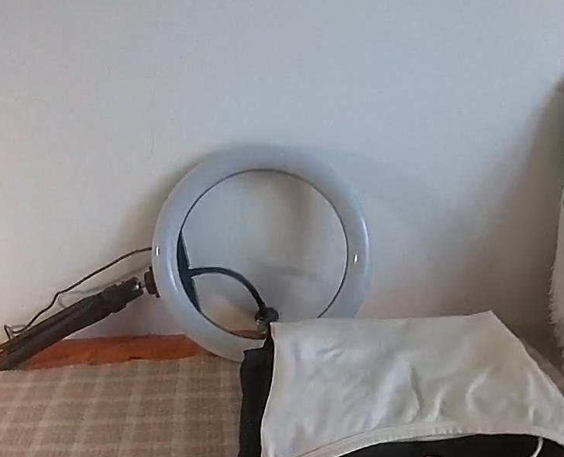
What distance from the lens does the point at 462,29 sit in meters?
0.577

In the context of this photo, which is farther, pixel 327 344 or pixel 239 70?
pixel 239 70

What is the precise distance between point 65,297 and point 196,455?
1.033ft

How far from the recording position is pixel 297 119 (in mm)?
578

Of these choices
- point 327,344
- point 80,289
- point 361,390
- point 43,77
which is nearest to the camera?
point 361,390

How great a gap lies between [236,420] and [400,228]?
34.5 cm

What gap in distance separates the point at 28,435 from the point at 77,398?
74mm

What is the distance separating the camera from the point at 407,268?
25.53 inches

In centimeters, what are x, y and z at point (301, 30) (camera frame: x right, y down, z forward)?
(2.2, -24.7, 55.2)

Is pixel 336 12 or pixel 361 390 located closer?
pixel 361 390

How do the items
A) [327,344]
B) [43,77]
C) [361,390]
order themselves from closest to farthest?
1. [361,390]
2. [327,344]
3. [43,77]

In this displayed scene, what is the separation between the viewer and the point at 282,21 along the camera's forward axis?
54.6cm

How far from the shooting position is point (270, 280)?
24.17 inches

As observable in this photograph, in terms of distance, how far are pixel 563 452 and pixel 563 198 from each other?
0.416 metres

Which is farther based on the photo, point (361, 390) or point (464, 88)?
point (464, 88)

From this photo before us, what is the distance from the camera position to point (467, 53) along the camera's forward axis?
23.09 inches

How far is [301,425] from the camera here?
306 mm

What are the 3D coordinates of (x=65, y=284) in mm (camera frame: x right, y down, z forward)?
(-284, 63, 577)

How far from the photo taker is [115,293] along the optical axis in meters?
0.545

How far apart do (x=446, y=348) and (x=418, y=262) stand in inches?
10.09

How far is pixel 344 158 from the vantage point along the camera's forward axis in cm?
59.9

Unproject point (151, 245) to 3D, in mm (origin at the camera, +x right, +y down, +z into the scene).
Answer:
(-164, 17, 586)

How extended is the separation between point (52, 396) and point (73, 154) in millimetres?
288
